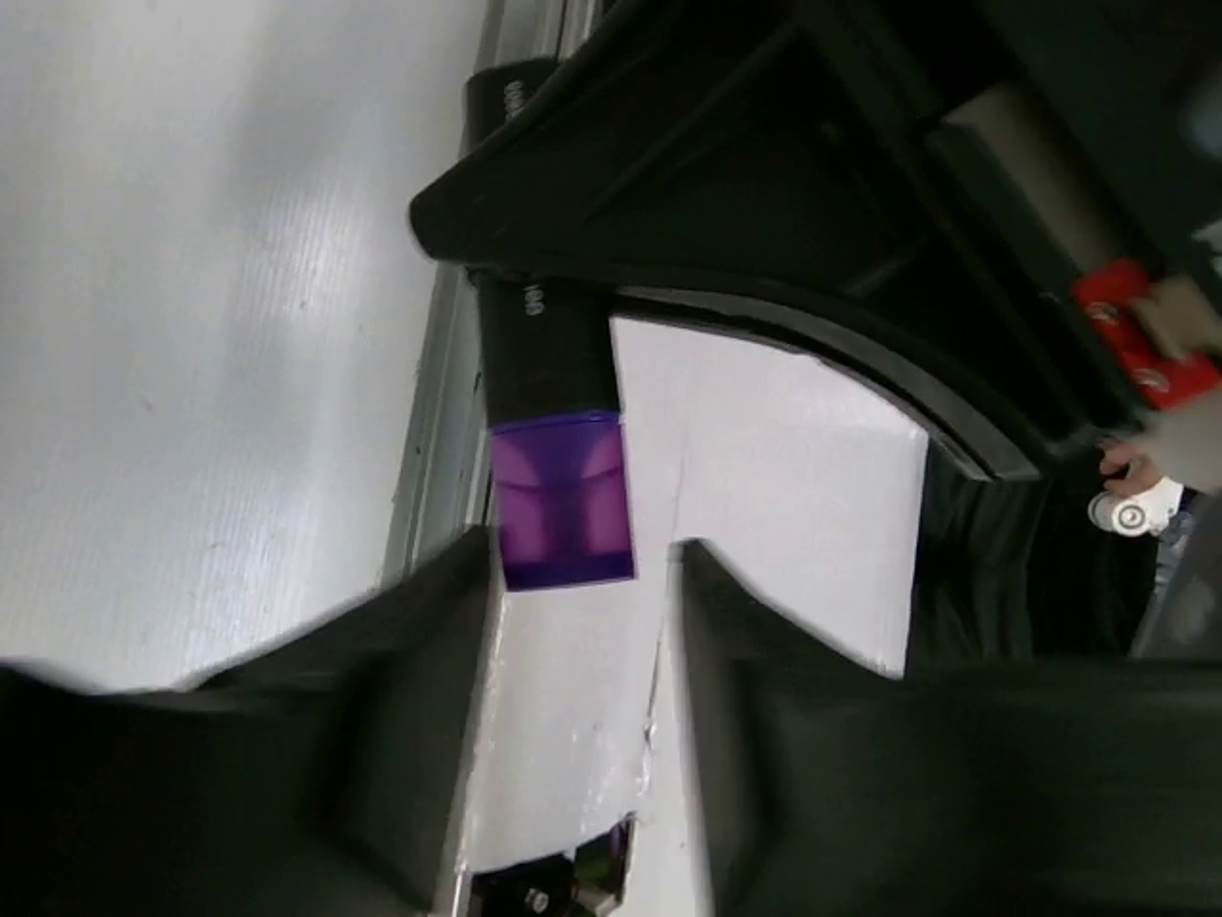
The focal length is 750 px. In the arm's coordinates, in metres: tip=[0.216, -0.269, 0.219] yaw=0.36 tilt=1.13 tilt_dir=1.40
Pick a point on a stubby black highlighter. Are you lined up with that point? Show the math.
Stubby black highlighter: pixel (545, 329)
Where the gripper would land if lowered vertically: (580, 549)
Gap right in the picture ≈ -0.008 m
Gap up in the picture ≈ 0.043 m
Picture right, in the arm's axes = (cos(yaw), sin(yaw)) = (cos(0.36), sin(0.36)) = (0.936, 0.352)
Picture up, in the arm's axes = (-sin(yaw), cos(yaw)) = (-0.352, 0.936)
Move = gap right × picture right + gap up × picture up = -0.008 × (0.936, 0.352) + 0.043 × (-0.352, 0.936) = (-0.023, 0.037) m
Target = tip + move = (0.216, -0.269) + (-0.023, 0.037) = (0.193, -0.232) m
Distance to move = √((-0.023)² + 0.037²) = 0.044 m
Lined up (within 0.02 m)? 0.044 ≥ 0.02, so no
